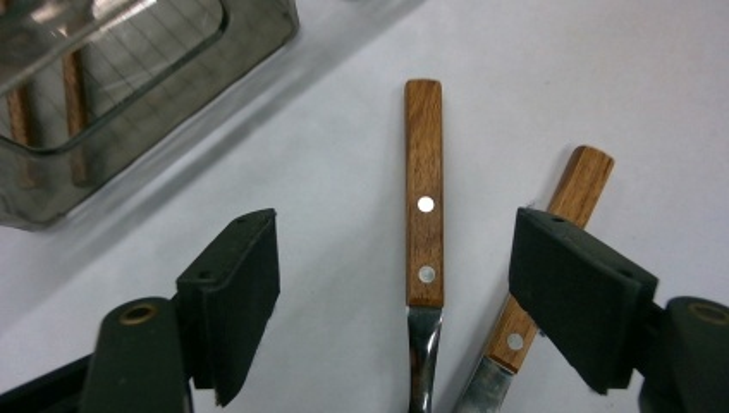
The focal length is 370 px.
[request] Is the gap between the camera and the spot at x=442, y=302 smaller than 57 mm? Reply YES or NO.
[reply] NO
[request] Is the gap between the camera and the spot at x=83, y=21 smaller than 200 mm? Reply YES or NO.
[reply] YES
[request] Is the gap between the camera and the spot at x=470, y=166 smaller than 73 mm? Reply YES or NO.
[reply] NO
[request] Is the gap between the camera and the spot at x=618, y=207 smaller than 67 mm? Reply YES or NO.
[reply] NO
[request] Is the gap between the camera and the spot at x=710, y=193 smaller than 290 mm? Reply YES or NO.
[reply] YES
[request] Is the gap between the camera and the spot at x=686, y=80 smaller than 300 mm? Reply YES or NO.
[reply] YES
